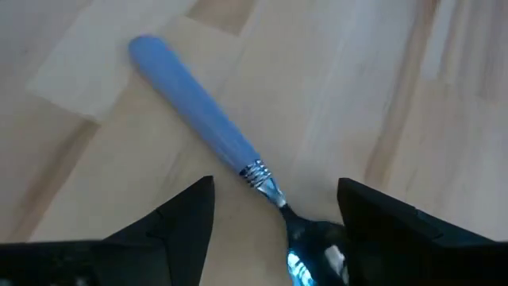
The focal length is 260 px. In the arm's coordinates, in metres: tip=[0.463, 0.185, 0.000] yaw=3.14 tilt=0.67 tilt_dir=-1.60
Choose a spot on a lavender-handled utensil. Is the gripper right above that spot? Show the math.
Lavender-handled utensil: at (316, 237)
Where the gripper would land: (283, 187)
Gap right in the picture ≈ 0.012 m
Gap up in the picture ≈ -0.020 m
Picture right, in the arm's axes = (cos(yaw), sin(yaw)) = (cos(3.14), sin(3.14)) = (-1.000, 0.002)
Picture up, in the arm's axes = (-sin(yaw), cos(yaw)) = (-0.002, -1.000)
Move = gap right · picture right + gap up · picture up = 0.012 · (-1.000, 0.002) + (-0.020) · (-0.002, -1.000) = (-0.012, 0.020) m
New position = tip + move = (0.463, 0.185) + (-0.012, 0.020) = (0.451, 0.205) m
Distance to move = √((-0.012)² + 0.020²) = 0.023 m
Lined up (within 0.02 m)? 0.023 ≥ 0.02, so no
